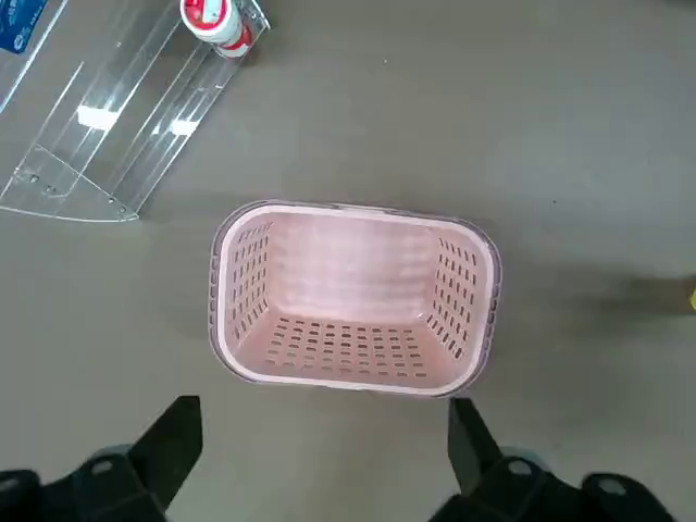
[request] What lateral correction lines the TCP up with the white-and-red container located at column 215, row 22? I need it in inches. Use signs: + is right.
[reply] -5.3
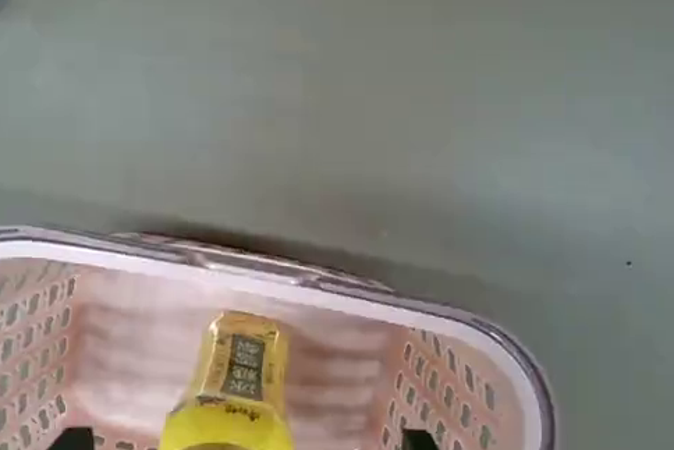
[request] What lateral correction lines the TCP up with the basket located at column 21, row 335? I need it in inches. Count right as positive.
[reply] -5.8
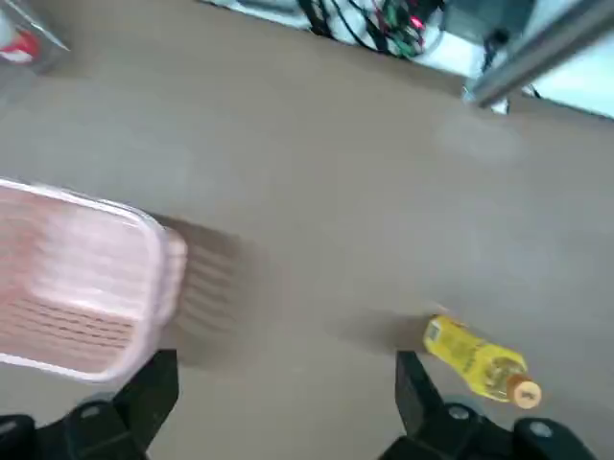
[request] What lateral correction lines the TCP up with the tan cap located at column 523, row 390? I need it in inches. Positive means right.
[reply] +8.5
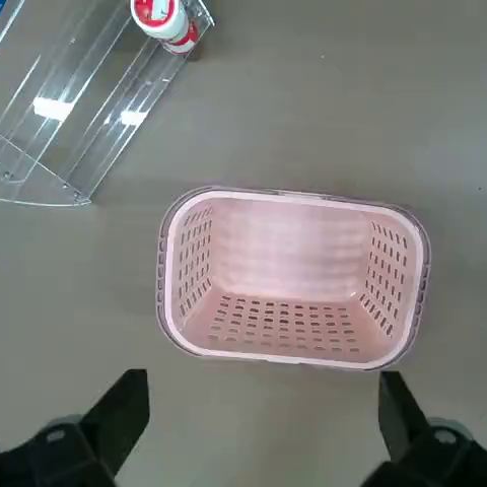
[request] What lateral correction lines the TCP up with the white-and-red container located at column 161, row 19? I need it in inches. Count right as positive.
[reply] -5.3
